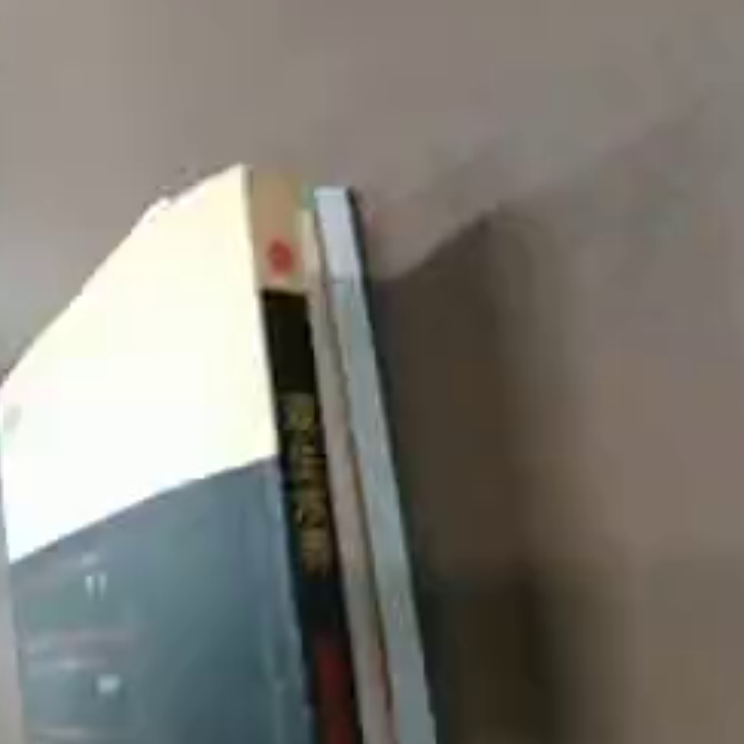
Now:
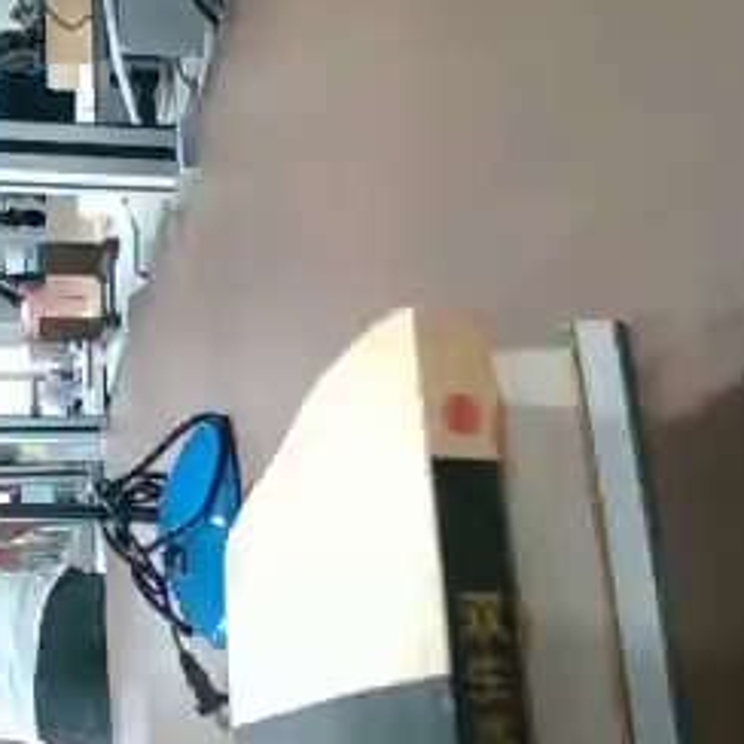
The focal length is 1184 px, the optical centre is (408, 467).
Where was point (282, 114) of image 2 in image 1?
[19, 1]
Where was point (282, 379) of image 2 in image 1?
[32, 273]
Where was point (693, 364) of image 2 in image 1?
[418, 218]
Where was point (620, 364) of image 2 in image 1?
[352, 229]
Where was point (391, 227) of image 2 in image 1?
[143, 111]
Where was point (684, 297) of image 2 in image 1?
[413, 162]
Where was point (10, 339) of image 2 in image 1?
out of view
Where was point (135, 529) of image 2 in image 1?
out of view
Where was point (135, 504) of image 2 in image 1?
out of view
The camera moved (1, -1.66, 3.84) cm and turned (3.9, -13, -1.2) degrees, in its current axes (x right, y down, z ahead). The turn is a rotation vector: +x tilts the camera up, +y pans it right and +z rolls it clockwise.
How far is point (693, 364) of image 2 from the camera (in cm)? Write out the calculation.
In image 1: (418, 218)
Lens distortion: small
With the camera's turn undone = (418, 218) rotated by (-3.9, 13, 1.2) degrees = (695, 299)
Parallax in y = 299 - 364 = -65 px
Pixels from centre = 299 - 467 = -168 px
Depth = (focal length * move down - pixels from centre * move ahead) / parallax = (1184 * (-1.66) - (-168) * 3.84) / (-65) = (-1965.44 - (-645.12)) / (-65) = -1320.32 / (-65) = 20.3 cm
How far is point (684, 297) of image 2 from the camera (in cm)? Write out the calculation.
In image 1: (413, 162)
Lens distortion: small
With the camera's turn undone = (413, 162) rotated by (-3.9, 13, 1.2) degrees = (690, 243)
Parallax in y = 243 - 297 = -54 px
Pixels from centre = 243 - 467 = -224 px
Depth = (focal length * move down - pixels from centre * move ahead) / parallax = (1184 * (-1.66) - (-224) * 3.84) / (-54) = (-1965.44 - (-860.16)) / (-54) = -1105.28 / (-54) = 20.5 cm
